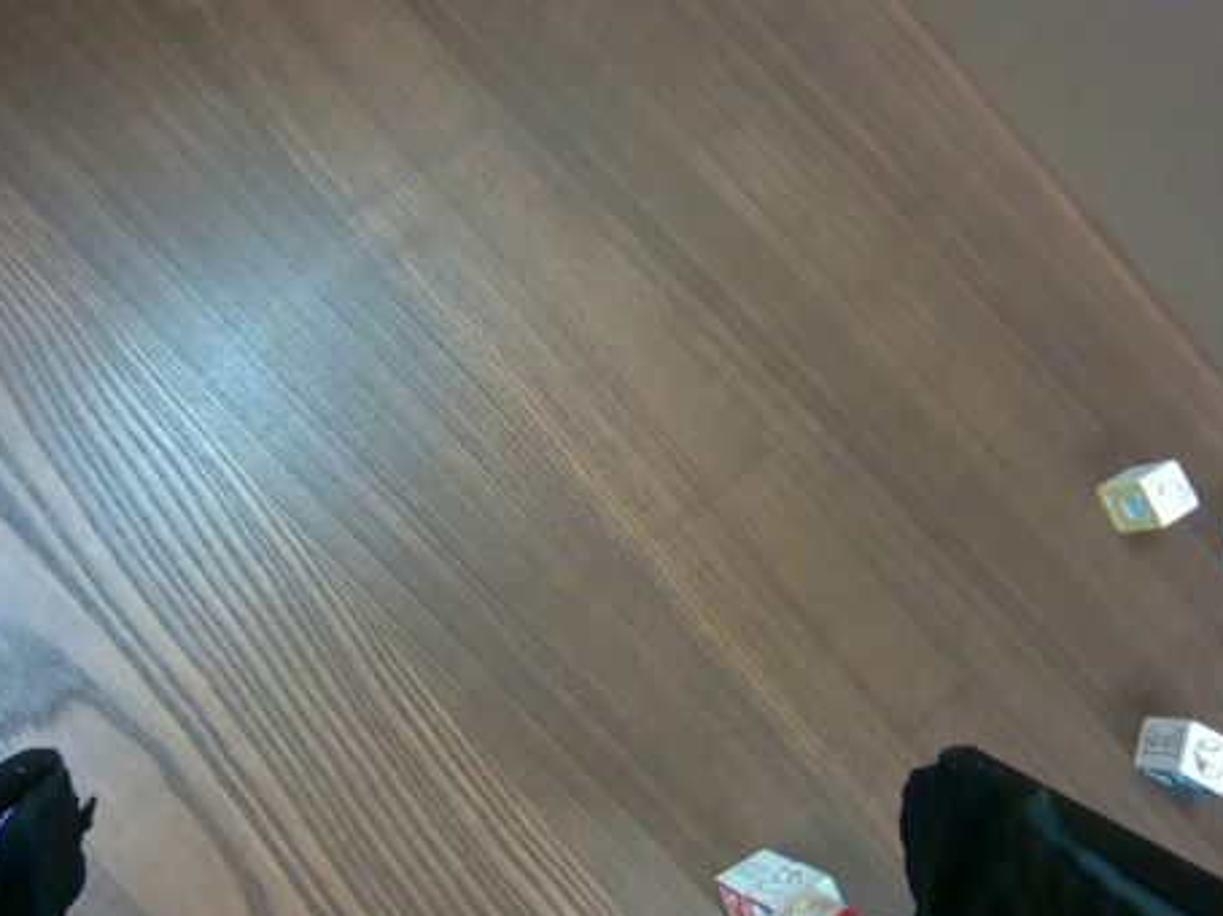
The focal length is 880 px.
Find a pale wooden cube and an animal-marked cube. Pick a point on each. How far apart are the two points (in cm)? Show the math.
Pale wooden cube: at (763, 879), depth ≈ 39.8 cm
Animal-marked cube: at (1183, 758), depth ≈ 46.1 cm
Offset in the image plane ≈ 24.6 cm
Depth offset = 46.1 - 39.8 = 6.3 cm
Total distance = √(offset in the image plane² + depth offset²) = √(24.6² + 6.3²) = 25.4 cm
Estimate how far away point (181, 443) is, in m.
0.407
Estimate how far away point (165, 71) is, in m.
0.439
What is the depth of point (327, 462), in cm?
42.0
